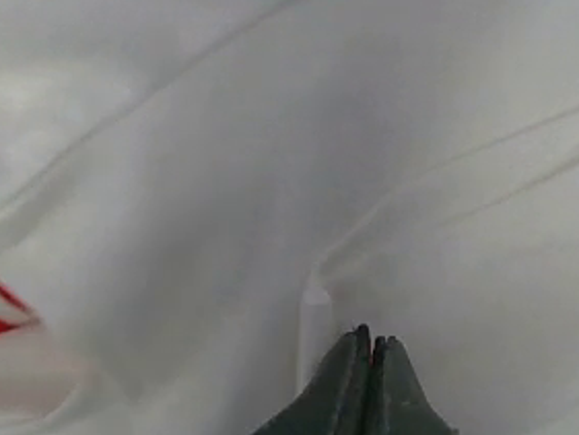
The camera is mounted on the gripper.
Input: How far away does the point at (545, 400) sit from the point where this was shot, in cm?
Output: 17.7 centimetres
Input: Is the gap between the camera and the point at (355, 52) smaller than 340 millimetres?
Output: yes
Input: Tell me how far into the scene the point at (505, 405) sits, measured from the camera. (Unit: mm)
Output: 173 millimetres
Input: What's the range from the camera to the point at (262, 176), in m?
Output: 0.139 metres
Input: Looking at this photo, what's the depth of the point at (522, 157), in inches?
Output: 6.3 inches
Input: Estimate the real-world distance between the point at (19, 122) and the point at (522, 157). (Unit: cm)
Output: 9.4 centimetres
